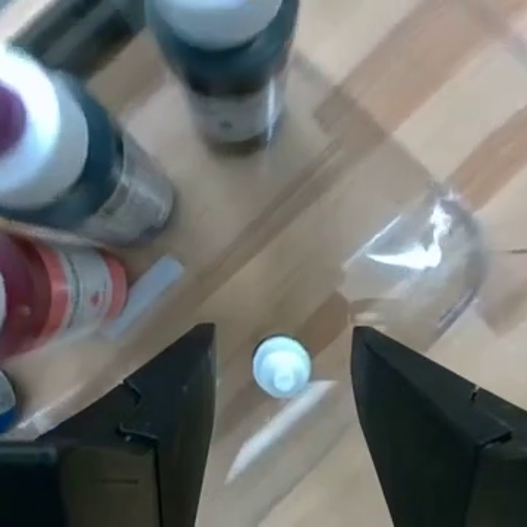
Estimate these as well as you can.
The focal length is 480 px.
Someone ordered these by distance from the lens, farthest first: the white cap at (x=280, y=359), then the small bottle at (x=27, y=147). Is that wrong or correct?
correct
Which way, right or left, would the small bottle at (x=27, y=147) travel in the picture if someone kicked it straight away from the white cap at (x=280, y=359)?
left
If a cloth is pulled across the picture starting from the right edge, which gets covered first: the white cap at (x=280, y=359) or the small bottle at (x=27, y=147)?
the white cap
